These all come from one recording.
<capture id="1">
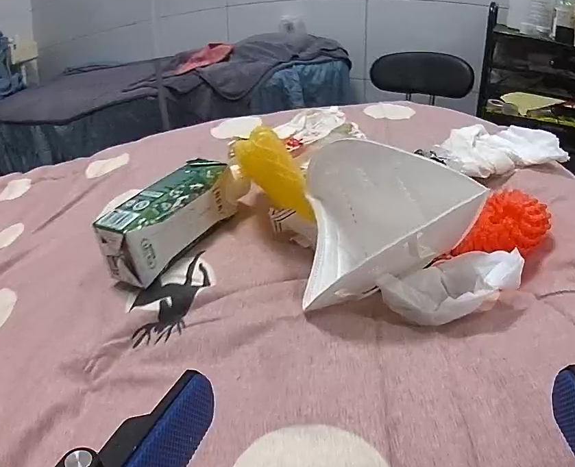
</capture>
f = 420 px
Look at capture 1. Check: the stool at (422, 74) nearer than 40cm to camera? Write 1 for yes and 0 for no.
0
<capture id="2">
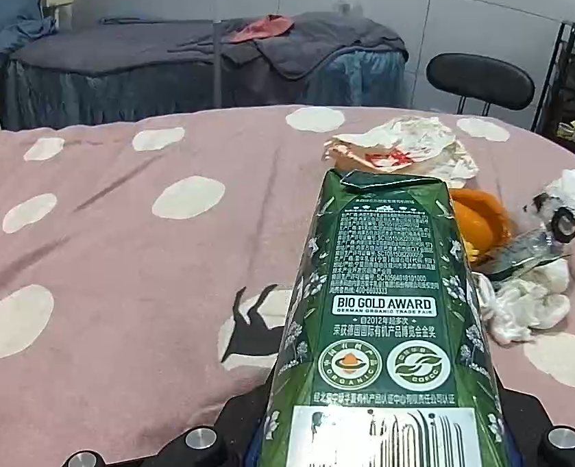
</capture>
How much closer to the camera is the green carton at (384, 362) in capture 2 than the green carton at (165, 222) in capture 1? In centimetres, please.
20.3cm.
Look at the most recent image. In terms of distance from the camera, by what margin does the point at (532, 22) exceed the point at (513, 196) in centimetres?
66.1cm.
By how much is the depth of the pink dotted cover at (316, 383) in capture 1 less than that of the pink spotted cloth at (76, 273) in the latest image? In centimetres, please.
10.4cm.
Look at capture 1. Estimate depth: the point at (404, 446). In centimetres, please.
14.9cm.
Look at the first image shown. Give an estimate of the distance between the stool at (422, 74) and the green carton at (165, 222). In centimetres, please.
103.9cm.
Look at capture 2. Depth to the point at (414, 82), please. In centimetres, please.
132.1cm.
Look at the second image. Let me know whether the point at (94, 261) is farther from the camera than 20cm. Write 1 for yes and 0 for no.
1
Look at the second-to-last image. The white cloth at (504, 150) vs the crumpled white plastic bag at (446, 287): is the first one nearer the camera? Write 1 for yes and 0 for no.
0
